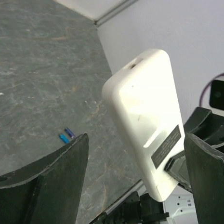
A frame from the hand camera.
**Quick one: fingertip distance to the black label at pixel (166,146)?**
2.8 cm

